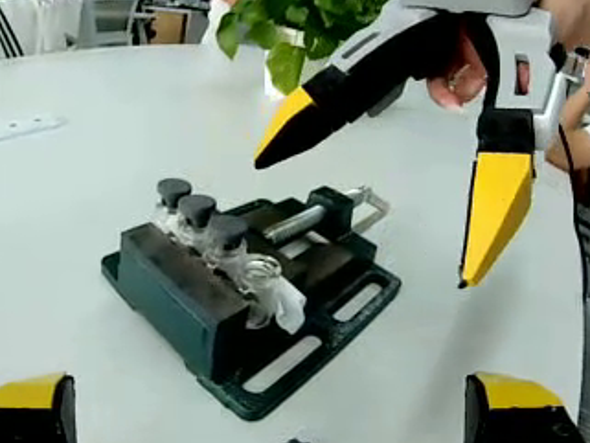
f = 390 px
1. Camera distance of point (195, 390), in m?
0.167
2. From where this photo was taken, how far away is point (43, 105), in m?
0.465
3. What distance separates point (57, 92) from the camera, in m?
0.527
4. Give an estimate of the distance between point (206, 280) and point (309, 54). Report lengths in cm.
54.3
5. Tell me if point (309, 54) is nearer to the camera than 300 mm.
no
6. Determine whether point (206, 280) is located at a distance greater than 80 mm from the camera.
yes
